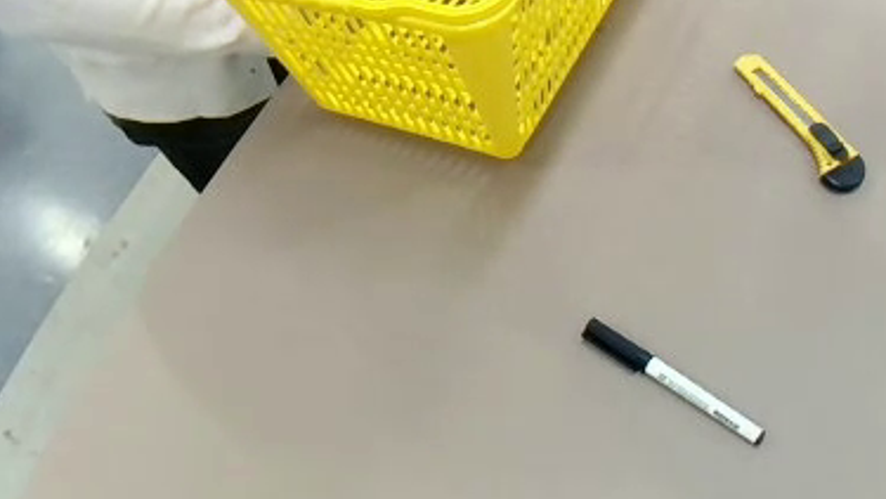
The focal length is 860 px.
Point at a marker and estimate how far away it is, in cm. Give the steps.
Position in the image: (601, 334)
Edges: (586, 326), (761, 437)
Apparent span = √((761 − 586)² + (437 − 326)²) = 207 px
Physical span ≈ 13.5 cm
Distance = focal length × physical span / apparent span = 860 × 13.5 / 207 = 56.1 cm
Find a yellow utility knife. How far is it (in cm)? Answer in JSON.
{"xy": [842, 169], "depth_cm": 57.9}
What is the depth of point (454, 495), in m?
0.542
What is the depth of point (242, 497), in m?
0.564
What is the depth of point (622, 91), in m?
0.648
